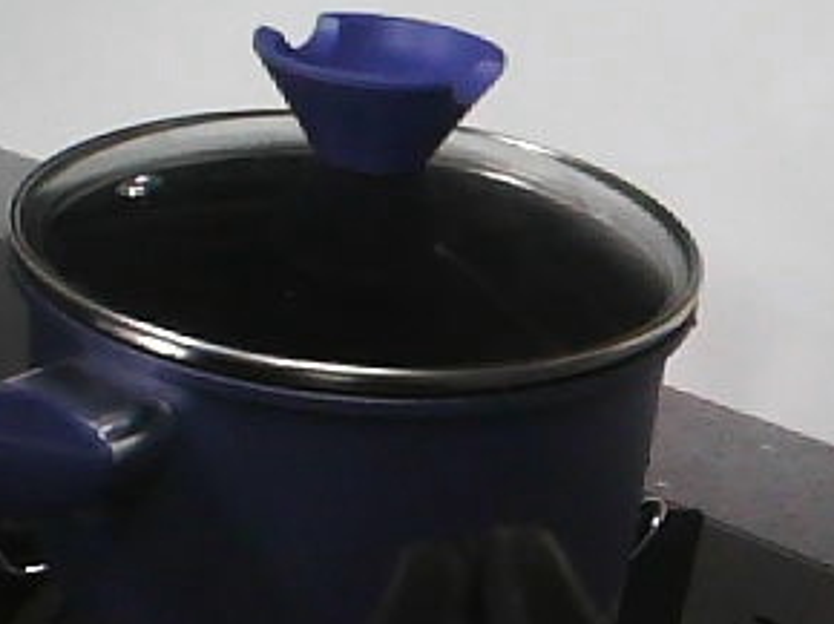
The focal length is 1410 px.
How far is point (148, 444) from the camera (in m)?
0.28
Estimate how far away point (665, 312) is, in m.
0.33
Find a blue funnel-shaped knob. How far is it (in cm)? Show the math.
Position in the image: (375, 87)
Opposite edges: (283, 94), (481, 94)
Span in pixels = 481 - 283 = 198 px
Real span ≈ 4.6 cm
Distance = focal length · real span / span in pixels = 1410 · 4.6 / 198 = 32.8 cm
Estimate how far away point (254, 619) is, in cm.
30.1
